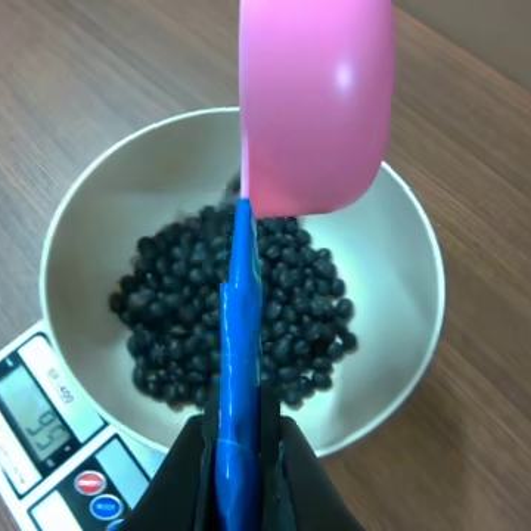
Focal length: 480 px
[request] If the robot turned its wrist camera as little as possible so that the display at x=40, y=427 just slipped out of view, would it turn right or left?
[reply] Right.
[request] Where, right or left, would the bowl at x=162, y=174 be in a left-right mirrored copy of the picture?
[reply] Right.
